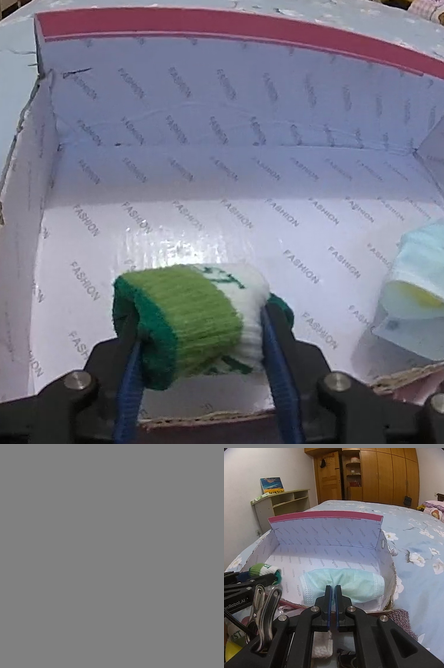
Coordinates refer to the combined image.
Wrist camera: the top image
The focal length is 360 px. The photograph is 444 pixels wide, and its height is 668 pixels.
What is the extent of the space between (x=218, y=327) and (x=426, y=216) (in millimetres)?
195

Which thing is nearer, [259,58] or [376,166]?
[259,58]

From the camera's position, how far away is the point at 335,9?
0.863 metres

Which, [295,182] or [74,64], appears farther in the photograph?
[295,182]

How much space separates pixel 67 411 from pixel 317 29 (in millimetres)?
201

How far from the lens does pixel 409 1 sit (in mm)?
1657

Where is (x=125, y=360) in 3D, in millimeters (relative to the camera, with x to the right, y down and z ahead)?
(-25, 36, 86)

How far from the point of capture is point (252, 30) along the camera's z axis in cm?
17.0

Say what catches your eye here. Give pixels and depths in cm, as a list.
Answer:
- open cardboard box (220,100): 20.6 cm
- mask (432,283): 13.8 cm

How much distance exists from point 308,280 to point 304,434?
0.380ft

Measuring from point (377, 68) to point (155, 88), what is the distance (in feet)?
0.446

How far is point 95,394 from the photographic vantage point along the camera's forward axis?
0.073m

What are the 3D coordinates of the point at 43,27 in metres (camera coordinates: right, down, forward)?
(-0.086, -0.096, 0.142)

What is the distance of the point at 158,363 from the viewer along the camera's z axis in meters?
0.097

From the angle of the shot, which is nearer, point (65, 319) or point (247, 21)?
point (65, 319)

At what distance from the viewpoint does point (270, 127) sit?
23.0 centimetres

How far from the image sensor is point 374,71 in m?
0.198

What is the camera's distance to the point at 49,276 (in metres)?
0.156
